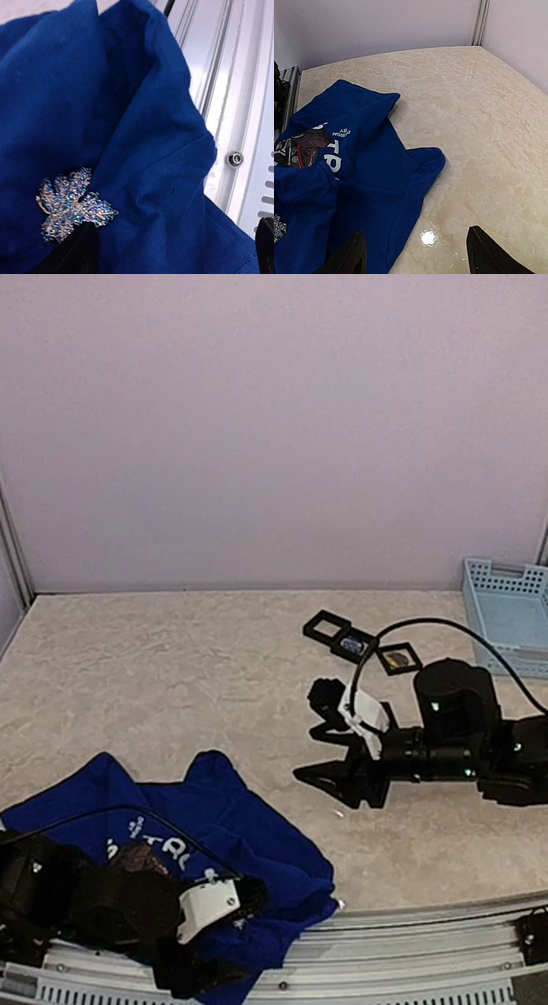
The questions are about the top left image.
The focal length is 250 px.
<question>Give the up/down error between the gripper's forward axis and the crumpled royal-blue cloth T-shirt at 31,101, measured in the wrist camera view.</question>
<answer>It's 0.050 meters up.</answer>
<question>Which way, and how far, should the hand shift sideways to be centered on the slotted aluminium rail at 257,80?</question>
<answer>That's 0.064 meters right.</answer>
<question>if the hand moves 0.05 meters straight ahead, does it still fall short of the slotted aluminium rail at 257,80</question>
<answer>yes</answer>
